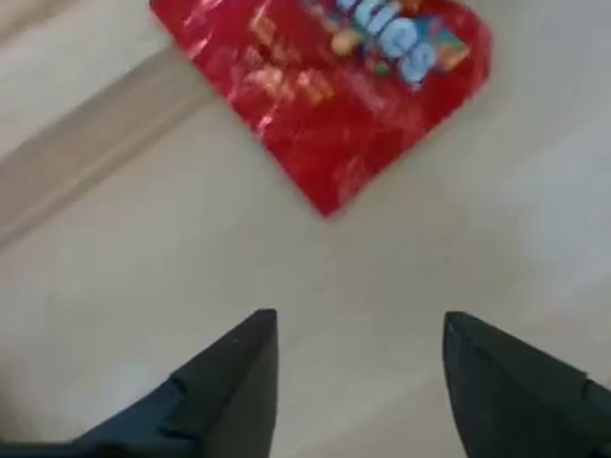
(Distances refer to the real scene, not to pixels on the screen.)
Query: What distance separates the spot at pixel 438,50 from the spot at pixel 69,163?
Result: 11.8 cm
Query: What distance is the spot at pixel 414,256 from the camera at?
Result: 16.8 cm
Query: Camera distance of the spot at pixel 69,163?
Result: 17.0 cm
